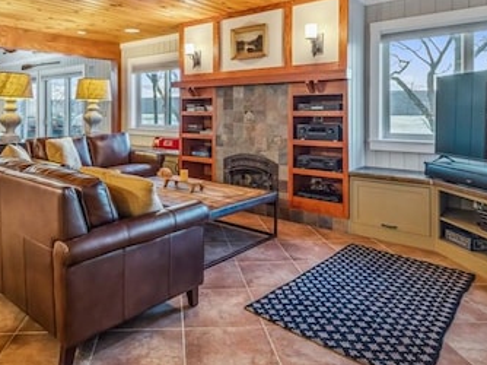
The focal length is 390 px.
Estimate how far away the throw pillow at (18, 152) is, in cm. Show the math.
Edges: (0, 154), (32, 159)
True size ≈ 28.4 cm
Size in the image = √((32 - 0)² + (159 - 154)²) = 32 px
Depth = focal length · true size / size in the image = 390 · 28.4 / 32 = 346.1 cm
